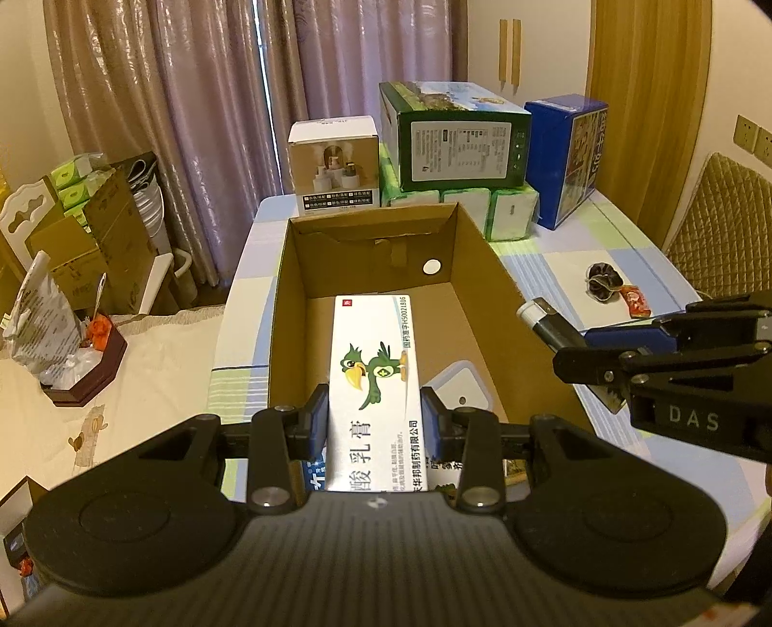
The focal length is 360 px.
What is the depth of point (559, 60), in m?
0.69
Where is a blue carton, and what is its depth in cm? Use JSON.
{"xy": [567, 125], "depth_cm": 48.4}
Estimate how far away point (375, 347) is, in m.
0.16
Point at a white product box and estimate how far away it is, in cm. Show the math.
Location: (374, 427)
Edge pixels: (329, 393), (419, 393)
Apparent size = 419 - 329 = 90 px
Actual size ≈ 3.8 cm
Depth = focal length * actual size / apparent size = 360 * 3.8 / 90 = 15.2 cm
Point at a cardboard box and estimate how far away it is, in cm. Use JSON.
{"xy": [333, 155], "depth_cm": 50.9}
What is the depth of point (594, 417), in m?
0.35
